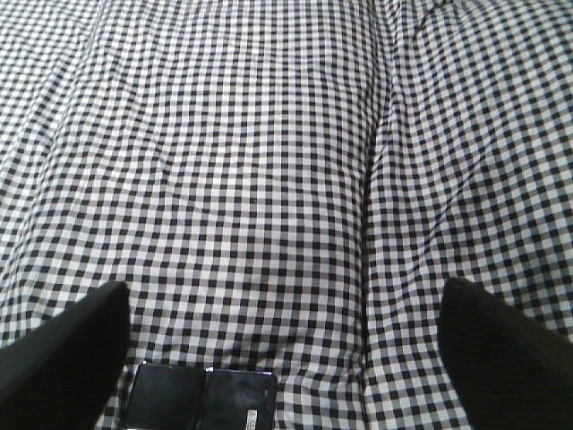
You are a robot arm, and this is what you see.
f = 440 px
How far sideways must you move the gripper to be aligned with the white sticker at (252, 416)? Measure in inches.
1.5 in to the left to line up with the white sticker at (252, 416).

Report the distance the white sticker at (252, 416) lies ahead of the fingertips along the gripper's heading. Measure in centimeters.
Around 28.1 cm forward.

